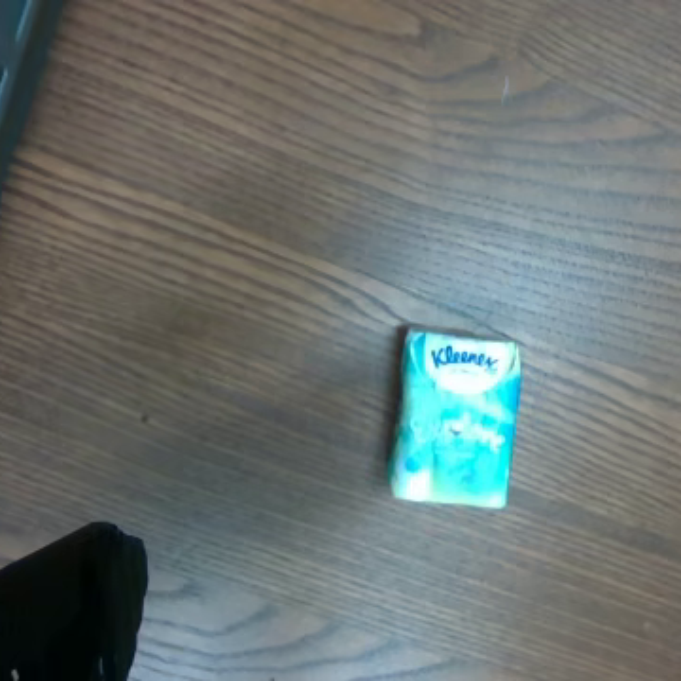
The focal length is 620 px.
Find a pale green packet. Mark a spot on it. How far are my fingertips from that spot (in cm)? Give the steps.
Where the fingertips would meet: pixel (422, 559), depth ~ 9.5 cm
Pale green packet: pixel (460, 371), depth ~ 26.8 cm
Forward = object depth - fingertip depth = 26.8 - 9.5 = 17.3 cm
Right of the fingertips ~ 1.5 cm
Down from the fingertips ~ -2.1 cm
Total distance = sqrt(forward**2 + right**2 + down**2) = sqrt(17.3**2 + 1.5**2 + (-2.1)**2) = 17.5 cm
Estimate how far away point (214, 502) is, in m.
0.285
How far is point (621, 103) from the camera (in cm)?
30.0
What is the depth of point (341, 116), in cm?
28.3
